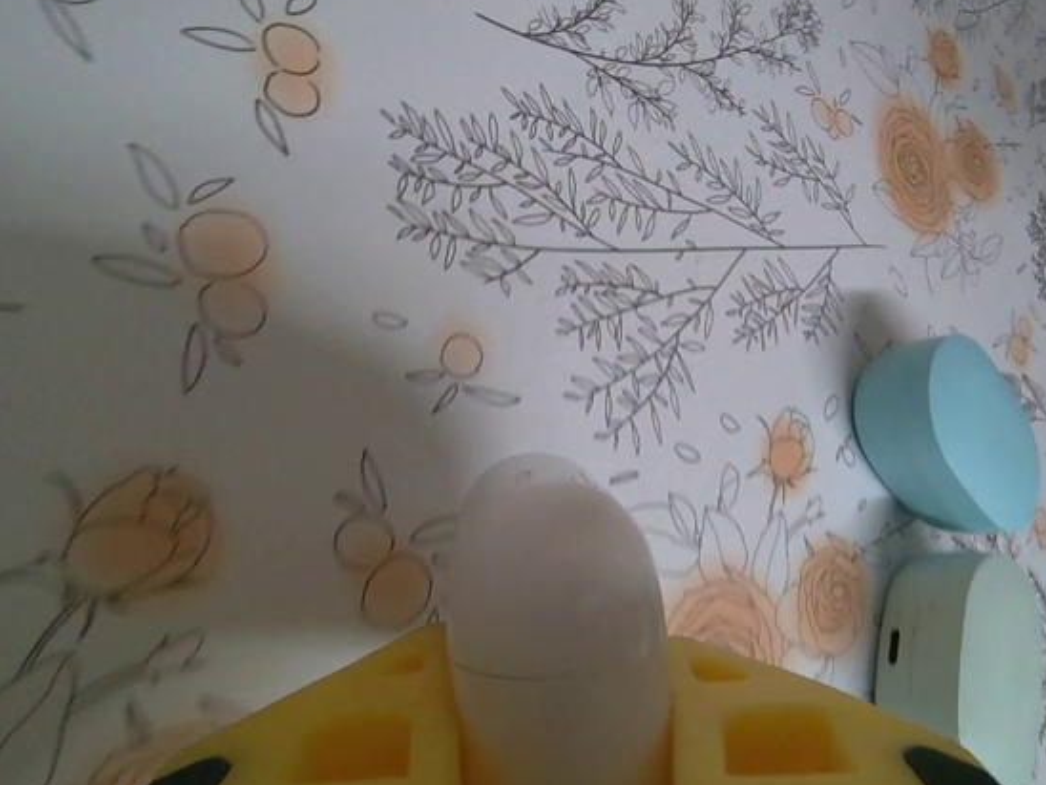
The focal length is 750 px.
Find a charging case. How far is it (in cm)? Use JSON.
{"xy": [959, 654], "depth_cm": 17.1}
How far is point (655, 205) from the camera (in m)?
0.17
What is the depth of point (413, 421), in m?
0.13
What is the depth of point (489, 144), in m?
0.14
